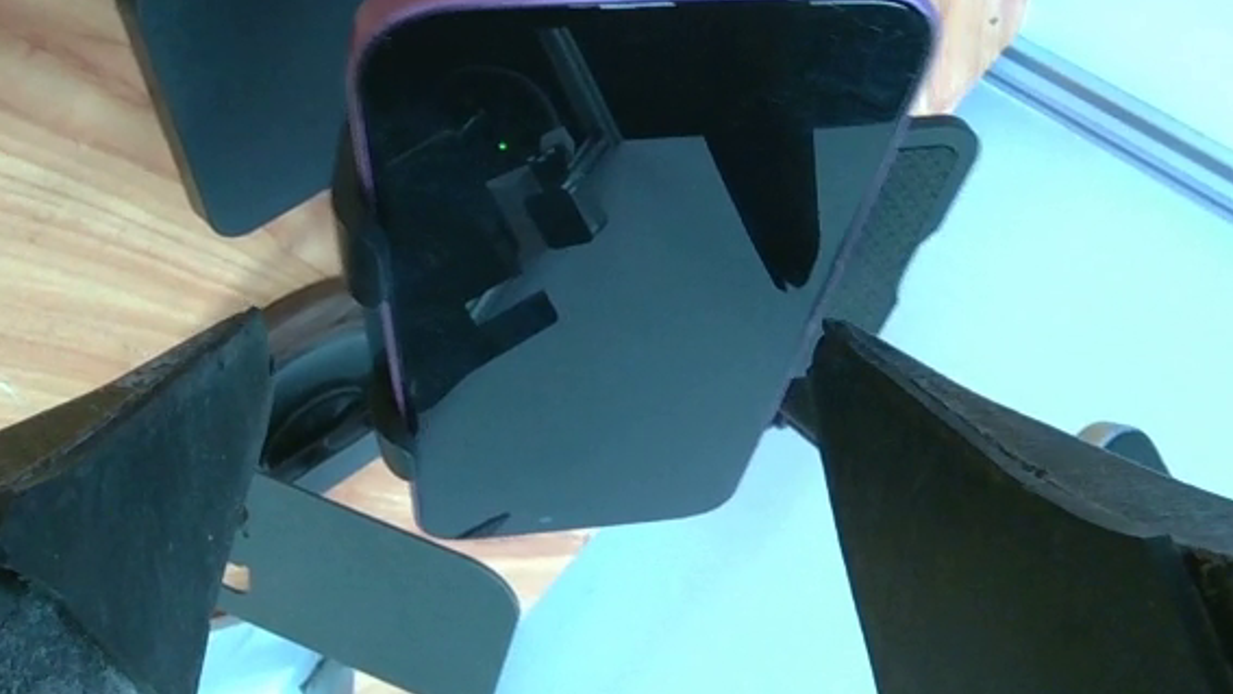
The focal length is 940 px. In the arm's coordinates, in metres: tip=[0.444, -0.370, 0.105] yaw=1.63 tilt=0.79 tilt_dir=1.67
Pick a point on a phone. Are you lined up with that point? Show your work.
Phone: pixel (629, 116)
Spot straight below the gripper: (250, 92)
Error right in the picture ≈ 0.010 m
Error up in the picture ≈ 0.045 m (measured parallel to the ground, though from here the point appears below the landing spot)
Picture right, in the arm's axes = (cos(yaw), sin(yaw)) = (cos(1.63), sin(1.63)) = (-0.059, 0.998)
Picture up, in the arm's axes = (-sin(yaw), cos(yaw)) = (-0.998, -0.059)
Move = error right × picture right + error up × picture up = 0.010 × (-0.059, 0.998) + 0.045 × (-0.998, -0.059) = (-0.045, 0.007) m
Target = tip + move = (0.444, -0.370) + (-0.045, 0.007) = (0.399, -0.363) m
Distance to move = √((-0.045)² + 0.007²) = 0.046 m
Lined up (within 0.02 m)? 0.046 ≥ 0.02, so no
